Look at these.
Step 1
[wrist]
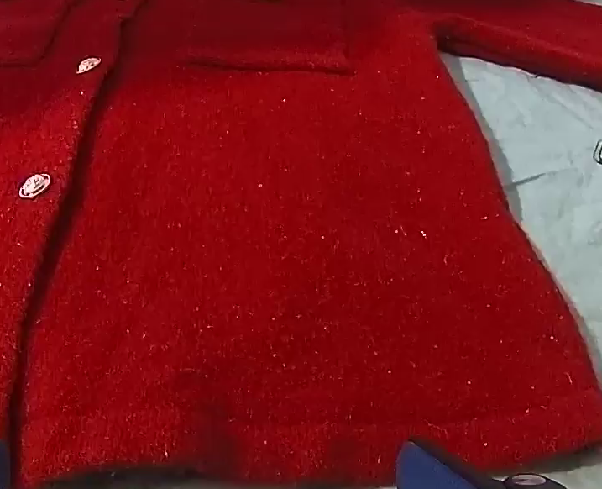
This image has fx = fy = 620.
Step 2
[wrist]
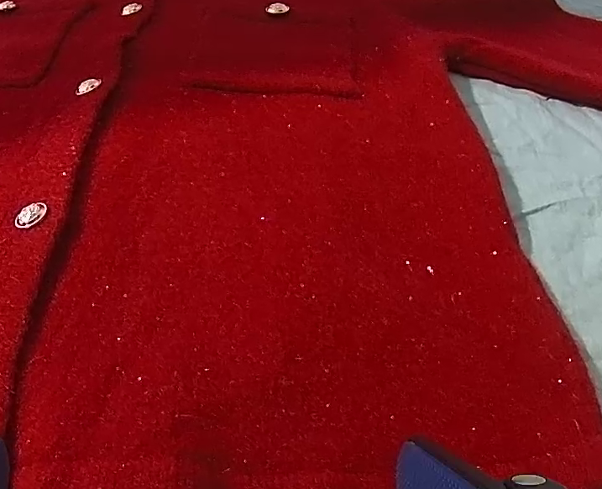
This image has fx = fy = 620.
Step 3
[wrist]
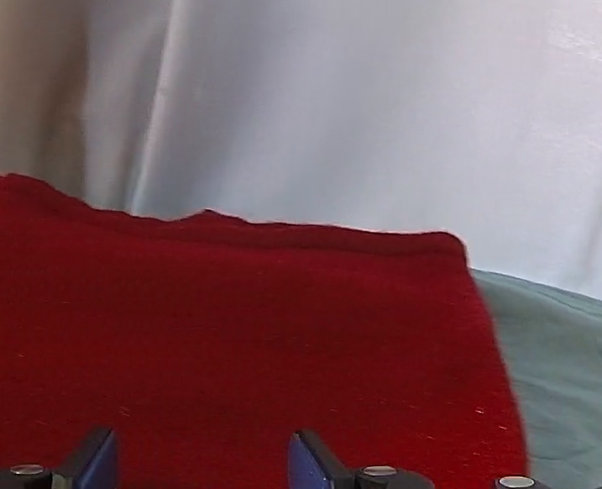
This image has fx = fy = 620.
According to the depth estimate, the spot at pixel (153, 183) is 17 inches from the camera.
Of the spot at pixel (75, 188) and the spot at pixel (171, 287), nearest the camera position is the spot at pixel (171, 287).
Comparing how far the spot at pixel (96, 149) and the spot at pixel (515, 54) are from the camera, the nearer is the spot at pixel (515, 54).
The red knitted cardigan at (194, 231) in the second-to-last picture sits 11 inches from the camera.
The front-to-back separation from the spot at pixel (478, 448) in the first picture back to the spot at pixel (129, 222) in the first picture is 3 inches.
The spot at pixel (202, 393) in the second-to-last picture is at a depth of 8 inches.
